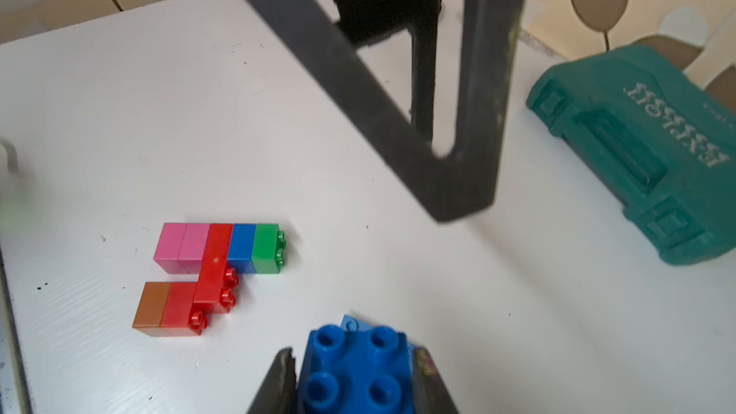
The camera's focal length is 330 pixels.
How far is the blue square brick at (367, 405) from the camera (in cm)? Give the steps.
Actual span ≈ 2.8 cm
Opposite edges: (295, 403), (412, 407)
Apparent span = √((412 - 295)² + (407 - 403)²) = 117 px
Distance from the camera = focal length · actual span / apparent span = 330 · 2.8 / 117 = 7.9 cm
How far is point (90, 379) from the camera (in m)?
0.245
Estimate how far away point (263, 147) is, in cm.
37.3
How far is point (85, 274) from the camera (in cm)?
28.5
